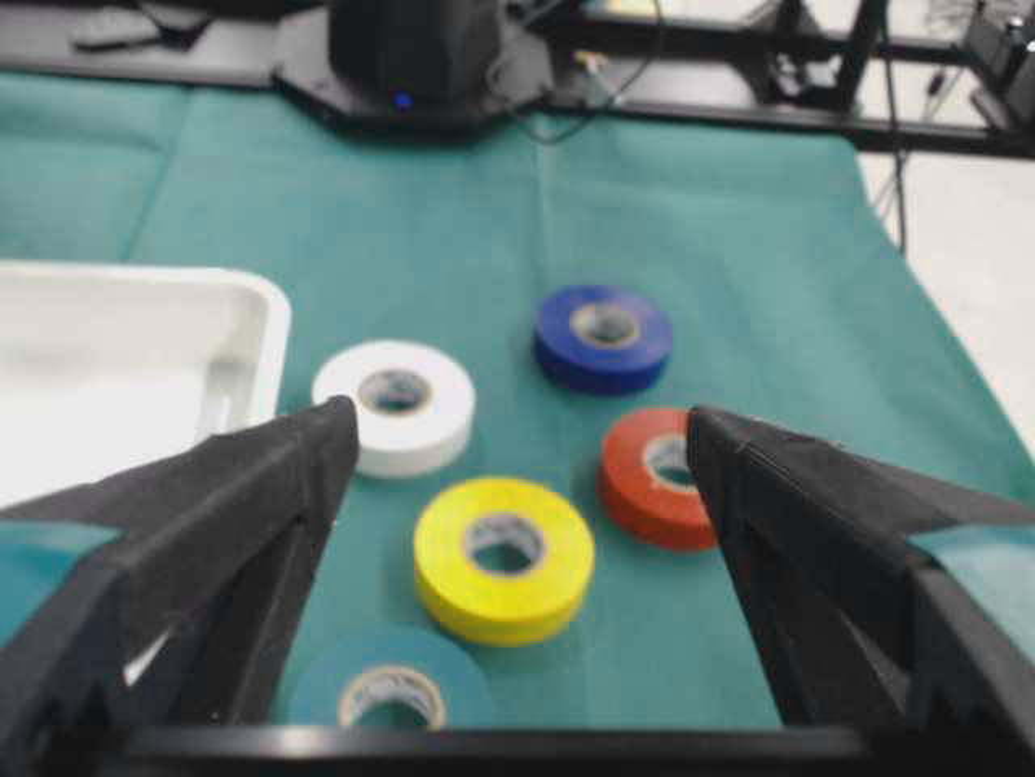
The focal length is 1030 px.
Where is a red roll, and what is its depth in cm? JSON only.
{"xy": [649, 492], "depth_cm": 45.9}
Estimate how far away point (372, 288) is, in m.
0.589
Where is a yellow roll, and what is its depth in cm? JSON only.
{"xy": [494, 607], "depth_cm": 40.6}
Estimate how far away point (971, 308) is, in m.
2.076
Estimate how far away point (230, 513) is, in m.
0.118
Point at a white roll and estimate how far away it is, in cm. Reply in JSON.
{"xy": [411, 395], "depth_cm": 50.6}
